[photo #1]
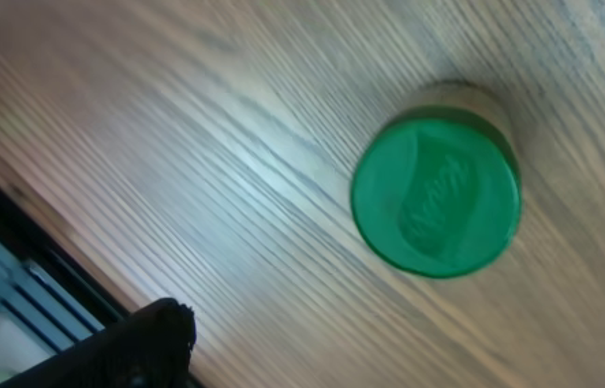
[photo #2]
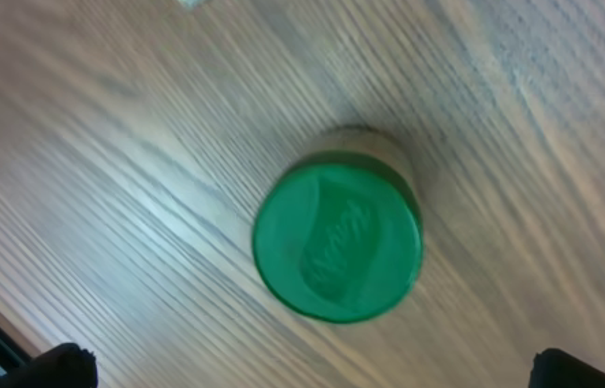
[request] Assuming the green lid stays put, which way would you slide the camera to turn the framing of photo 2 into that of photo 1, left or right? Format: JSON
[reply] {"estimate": "left"}
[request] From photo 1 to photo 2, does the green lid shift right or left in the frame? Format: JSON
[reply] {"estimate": "left"}
